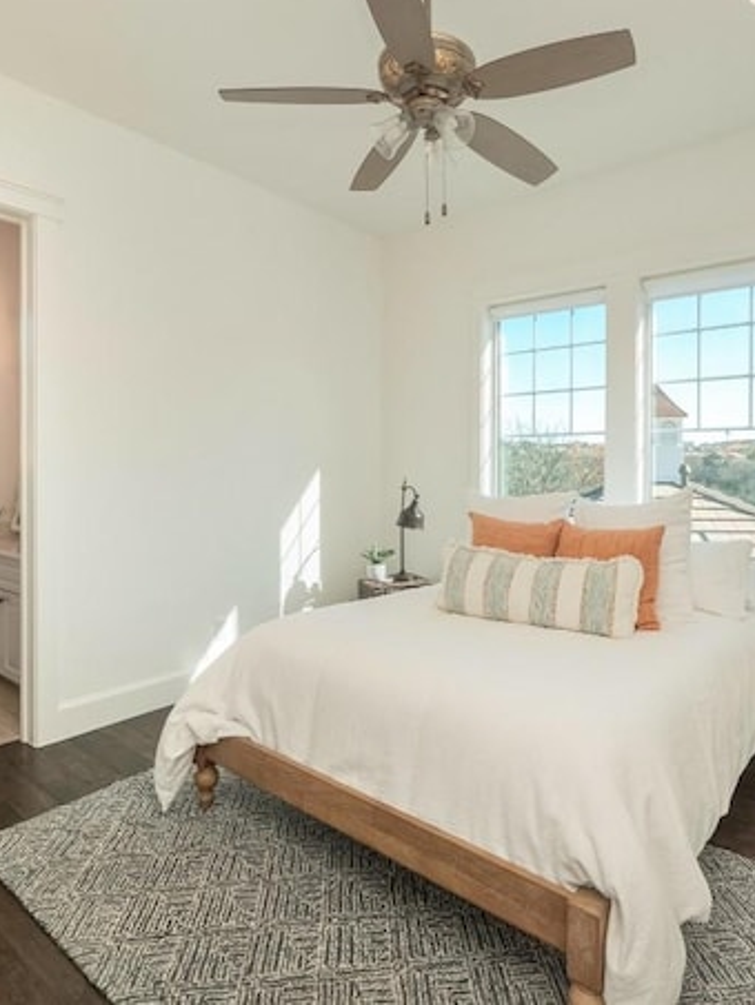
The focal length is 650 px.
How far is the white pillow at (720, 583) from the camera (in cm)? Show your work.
Endpoints: (721, 541), (721, 615)
Actual span ≈ 31.6 cm
Span in pixels = 615 − 541 = 74 px
Distance = focal length × actual span / span in pixels = 650 × 31.6 / 74 = 277.6 cm
